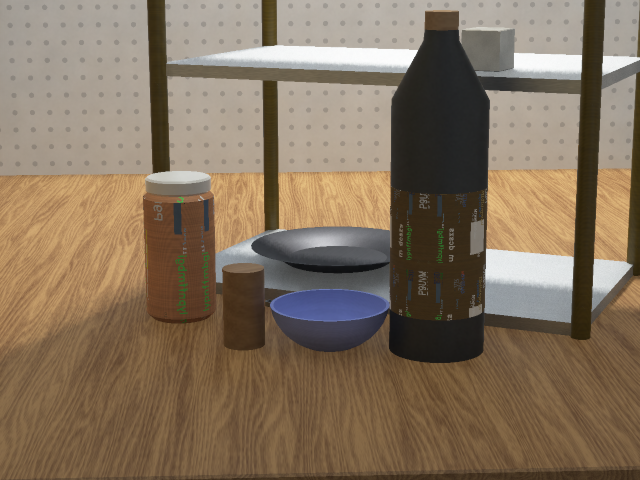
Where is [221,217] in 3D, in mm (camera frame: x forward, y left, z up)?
(1802, 136, 31)

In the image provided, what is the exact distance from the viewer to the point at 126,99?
2.115 m

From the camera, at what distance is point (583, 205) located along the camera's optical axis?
121.5cm

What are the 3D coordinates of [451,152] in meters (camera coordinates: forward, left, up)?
(1.134, -0.114, 0.076)

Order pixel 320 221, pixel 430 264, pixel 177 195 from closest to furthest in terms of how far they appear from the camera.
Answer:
1. pixel 430 264
2. pixel 177 195
3. pixel 320 221

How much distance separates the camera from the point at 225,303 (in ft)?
3.983

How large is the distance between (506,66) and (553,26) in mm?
867

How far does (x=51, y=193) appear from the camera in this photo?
1979mm

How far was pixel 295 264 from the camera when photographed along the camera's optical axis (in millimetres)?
1445

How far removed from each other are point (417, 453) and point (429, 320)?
0.219 metres

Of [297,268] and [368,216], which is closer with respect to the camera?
[297,268]

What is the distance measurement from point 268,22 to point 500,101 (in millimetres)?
650

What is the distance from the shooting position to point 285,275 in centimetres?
143.5

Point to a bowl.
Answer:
(329, 309)

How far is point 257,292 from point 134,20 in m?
0.996

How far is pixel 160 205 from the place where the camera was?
1272 mm

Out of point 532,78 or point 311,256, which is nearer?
point 532,78

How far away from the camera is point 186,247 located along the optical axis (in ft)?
4.198

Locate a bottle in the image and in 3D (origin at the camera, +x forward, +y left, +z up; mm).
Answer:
[438, 201], at (1144, -104, 34)
